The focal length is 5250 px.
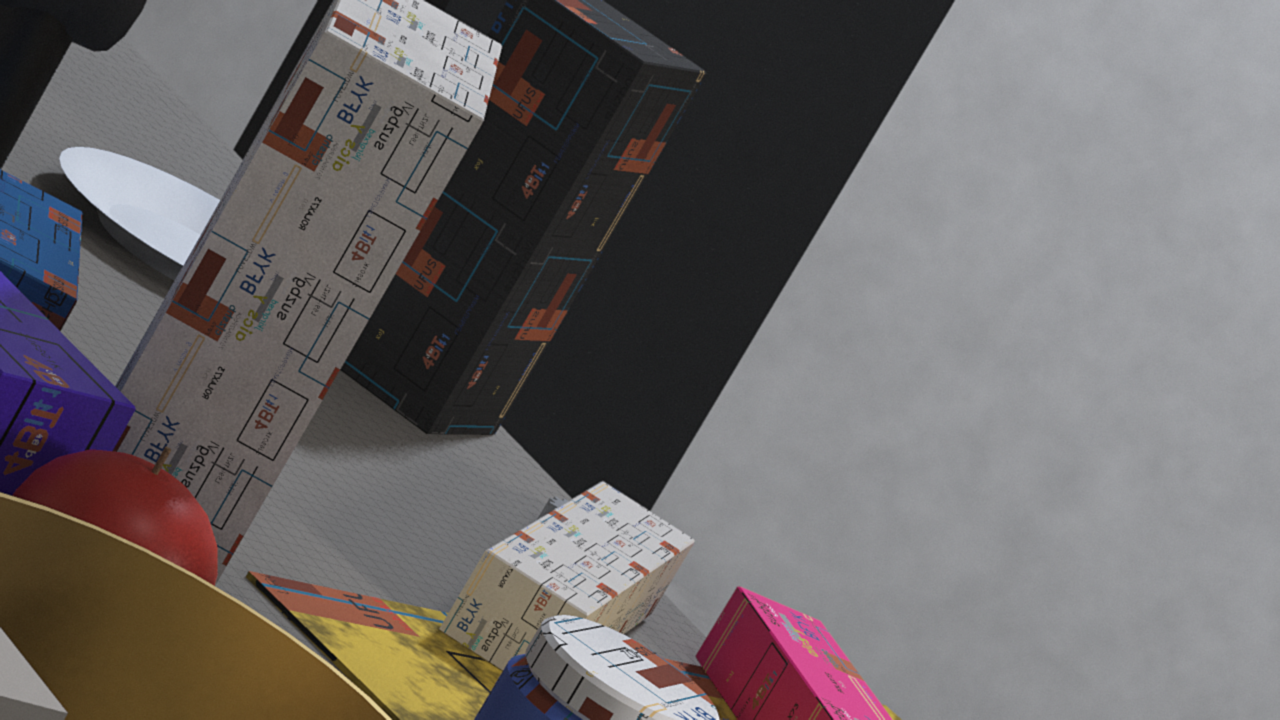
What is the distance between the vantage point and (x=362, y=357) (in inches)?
93.36

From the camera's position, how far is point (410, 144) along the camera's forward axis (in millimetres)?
1889

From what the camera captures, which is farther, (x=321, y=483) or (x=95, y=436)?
(x=321, y=483)

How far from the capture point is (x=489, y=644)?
209.0 cm

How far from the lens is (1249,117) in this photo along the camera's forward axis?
183.01 inches

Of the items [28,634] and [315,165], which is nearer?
[28,634]

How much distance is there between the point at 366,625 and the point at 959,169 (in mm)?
2700

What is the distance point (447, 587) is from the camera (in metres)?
2.164

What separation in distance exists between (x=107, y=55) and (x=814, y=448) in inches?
84.51

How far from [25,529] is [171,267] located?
76.5cm

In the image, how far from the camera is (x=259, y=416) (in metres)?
1.915

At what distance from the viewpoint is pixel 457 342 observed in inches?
92.54

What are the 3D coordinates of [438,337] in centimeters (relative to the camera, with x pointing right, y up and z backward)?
(-9.0, 1.0, -235.5)

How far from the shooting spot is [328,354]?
1909 mm

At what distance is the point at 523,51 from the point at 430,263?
0.105 meters

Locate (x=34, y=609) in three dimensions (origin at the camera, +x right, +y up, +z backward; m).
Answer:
(-0.186, -0.076, -1.609)

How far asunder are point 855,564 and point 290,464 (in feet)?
8.530

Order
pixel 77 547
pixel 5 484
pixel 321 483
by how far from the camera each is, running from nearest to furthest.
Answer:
pixel 77 547, pixel 5 484, pixel 321 483

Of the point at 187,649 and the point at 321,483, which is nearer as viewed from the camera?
the point at 187,649

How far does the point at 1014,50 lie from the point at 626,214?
1.160 metres

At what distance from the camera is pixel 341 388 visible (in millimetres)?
2351

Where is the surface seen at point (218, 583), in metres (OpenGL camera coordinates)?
(-0.161, -0.086, -2.011)

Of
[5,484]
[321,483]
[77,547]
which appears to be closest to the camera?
[77,547]
